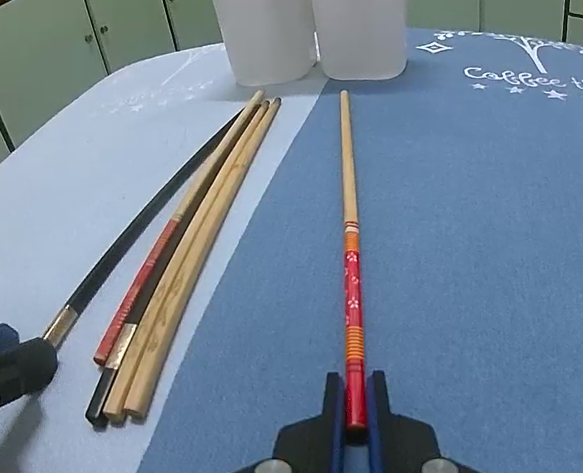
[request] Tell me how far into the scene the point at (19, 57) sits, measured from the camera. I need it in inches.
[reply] 48.2 in, roughly.
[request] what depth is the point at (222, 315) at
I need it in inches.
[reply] The camera is 6.2 in from the point at (222, 315).
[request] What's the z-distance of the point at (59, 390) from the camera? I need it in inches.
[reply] 5.7 in.
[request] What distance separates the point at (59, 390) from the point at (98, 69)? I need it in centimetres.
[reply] Approximately 169.0 cm.
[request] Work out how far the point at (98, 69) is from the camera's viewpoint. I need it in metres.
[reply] Approximately 1.518 m.
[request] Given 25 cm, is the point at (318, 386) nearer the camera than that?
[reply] yes
